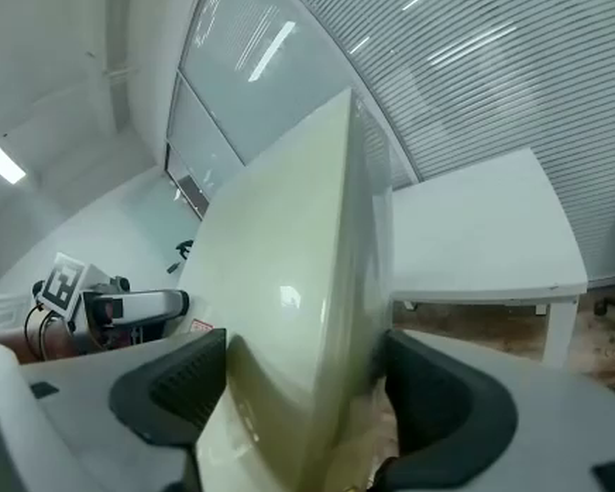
Comparing the surface at x=133, y=246 with the surface at x=198, y=64, the object at greater depth is the surface at x=133, y=246.
The distance from the camera to the surface at x=206, y=185 is 2059 millimetres.
Between the surface at x=157, y=95 and the surface at x=491, y=329, the distance is 3102 millimetres.
Of the surface at x=236, y=28 and the surface at x=157, y=95, the one farther from the camera is the surface at x=157, y=95.
The distance from the camera to the surface at x=333, y=69 is 715 millimetres.
The picture puts the surface at x=491, y=329 at a depth of 776 millimetres.
The straight-line distance between the surface at x=333, y=69 and the surface at x=206, y=185 is 1793 millimetres.
Between the surface at x=236, y=28 and the surface at x=198, y=64, the distance is 481 millimetres.
